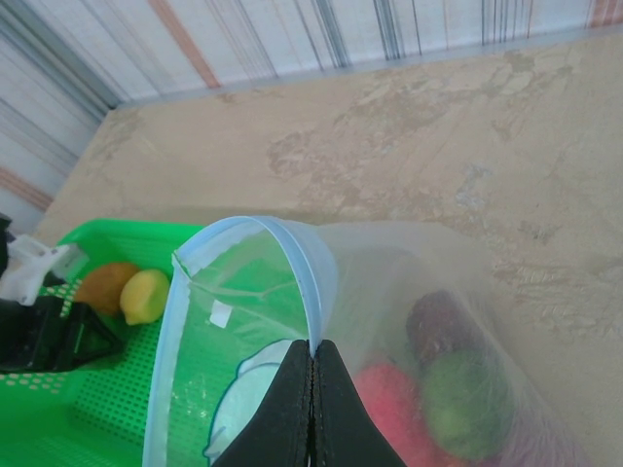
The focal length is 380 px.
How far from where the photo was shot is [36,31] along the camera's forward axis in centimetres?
71.0

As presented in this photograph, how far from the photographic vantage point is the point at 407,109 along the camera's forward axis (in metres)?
0.505

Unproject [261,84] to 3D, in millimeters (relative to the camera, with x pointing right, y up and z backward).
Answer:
(-85, 260, -676)

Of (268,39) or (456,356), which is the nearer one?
(456,356)

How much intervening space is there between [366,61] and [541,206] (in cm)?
36.1

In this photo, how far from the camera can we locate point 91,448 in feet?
1.327

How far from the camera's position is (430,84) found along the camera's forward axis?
1.680 feet

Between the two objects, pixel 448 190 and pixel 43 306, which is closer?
pixel 43 306

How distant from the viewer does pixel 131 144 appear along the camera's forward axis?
28.22 inches

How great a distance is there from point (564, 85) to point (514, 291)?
0.860 feet

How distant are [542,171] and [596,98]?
0.360ft

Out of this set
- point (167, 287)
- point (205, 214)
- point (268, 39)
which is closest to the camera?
point (167, 287)

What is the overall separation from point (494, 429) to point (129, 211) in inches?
22.36

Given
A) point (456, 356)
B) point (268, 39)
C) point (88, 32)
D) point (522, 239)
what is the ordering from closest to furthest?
point (456, 356) → point (522, 239) → point (268, 39) → point (88, 32)

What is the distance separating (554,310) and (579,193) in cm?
12.4

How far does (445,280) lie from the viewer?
371 mm

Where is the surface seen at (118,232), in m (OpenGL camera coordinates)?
(-0.226, -0.001, -0.452)

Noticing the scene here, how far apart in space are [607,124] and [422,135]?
186 millimetres

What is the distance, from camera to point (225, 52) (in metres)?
0.664

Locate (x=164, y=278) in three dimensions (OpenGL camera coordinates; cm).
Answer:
(-17.8, -5.8, -46.8)

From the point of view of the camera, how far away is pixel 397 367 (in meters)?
0.333

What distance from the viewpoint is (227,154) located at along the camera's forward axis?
596 millimetres
